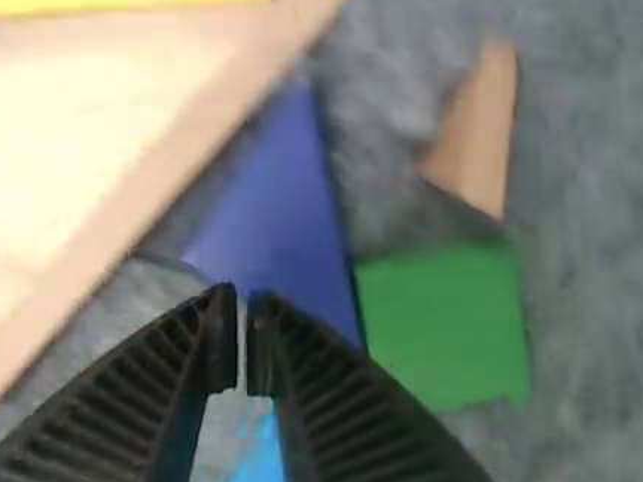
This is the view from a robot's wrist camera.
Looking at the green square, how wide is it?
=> ~3.5 cm
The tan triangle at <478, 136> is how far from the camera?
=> ~14.2 cm
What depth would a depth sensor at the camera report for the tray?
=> ~14.2 cm
